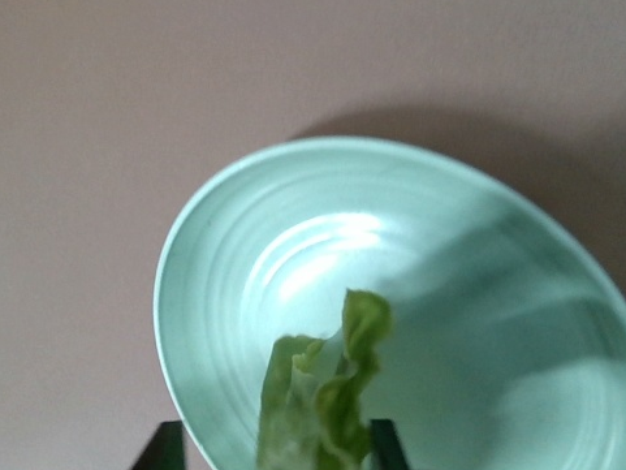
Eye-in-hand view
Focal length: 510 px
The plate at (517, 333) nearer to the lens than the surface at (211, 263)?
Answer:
yes
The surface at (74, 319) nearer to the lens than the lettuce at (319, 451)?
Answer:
no
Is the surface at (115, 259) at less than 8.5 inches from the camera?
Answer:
no
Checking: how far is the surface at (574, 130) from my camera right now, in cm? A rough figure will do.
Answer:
About 15 centimetres from the camera.
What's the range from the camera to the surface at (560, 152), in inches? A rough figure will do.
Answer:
6 inches or so.
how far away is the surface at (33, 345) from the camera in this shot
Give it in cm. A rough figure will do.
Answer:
Estimated at 34 centimetres.
